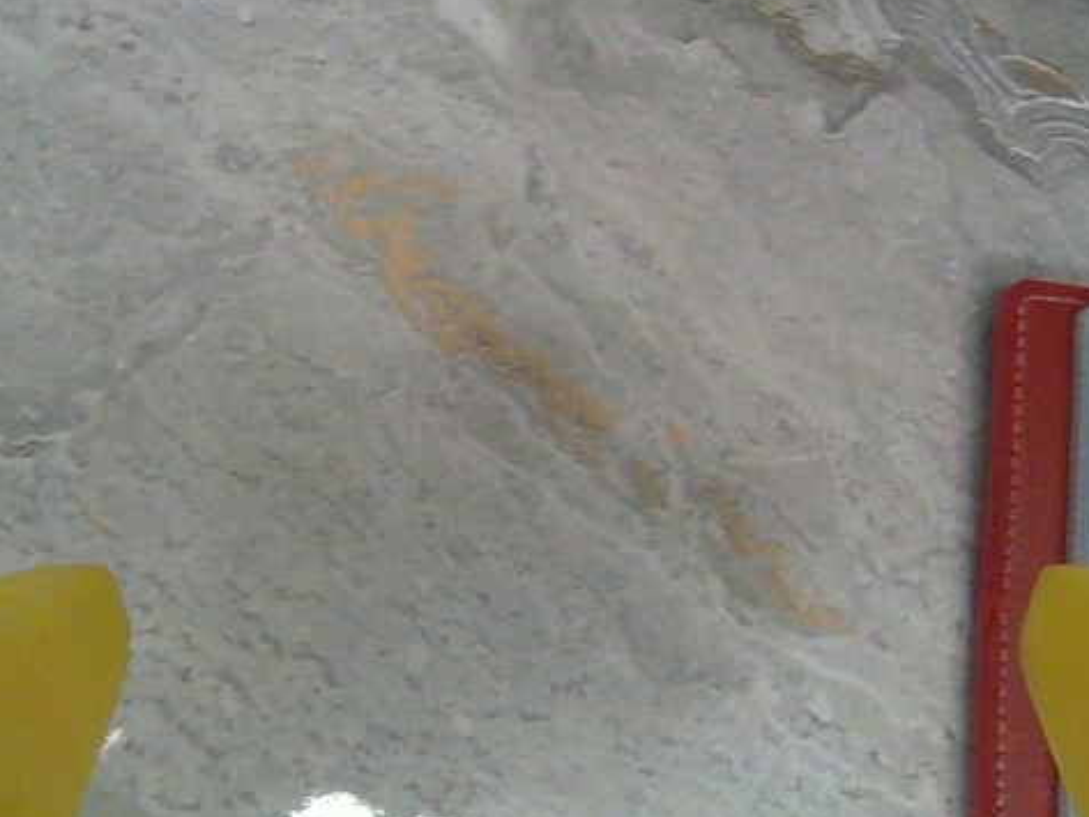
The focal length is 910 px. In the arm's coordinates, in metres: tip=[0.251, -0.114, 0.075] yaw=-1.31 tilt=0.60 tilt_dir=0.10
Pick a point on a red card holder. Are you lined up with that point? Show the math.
Red card holder: pixel (1014, 772)
Going straight down, the gripper lands at: (535, 535)
Gap right in the image ≈ 0.081 m
Gap up in the image ≈ -0.041 m
Image right, in the arm's axes = (cos(yaw), sin(yaw)) = (cos(-1.31), sin(-1.31)) = (0.258, -0.966)
Image up, in the arm's axes = (-sin(yaw), cos(yaw)) = (0.966, 0.258)
Move = gap right × image right + gap up × image up = 0.081 × (0.258, -0.966) + (-0.041) × (0.966, 0.258) = (-0.019, -0.089) m
New position = tip + move = (0.251, -0.114) + (-0.019, -0.089) = (0.232, -0.203) m
Distance to move = √((-0.019)² + (-0.089)²) = 0.091 m
Lined up (within 0.02 m)? 0.091 ≥ 0.02, so no
